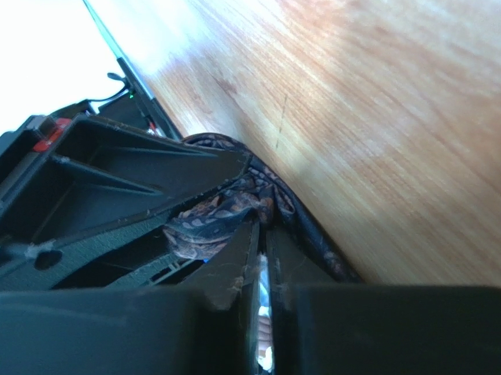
**teleop check: sideways distance from claw to the patterned fabric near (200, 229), in inches? A rough figure will do.**
left 1

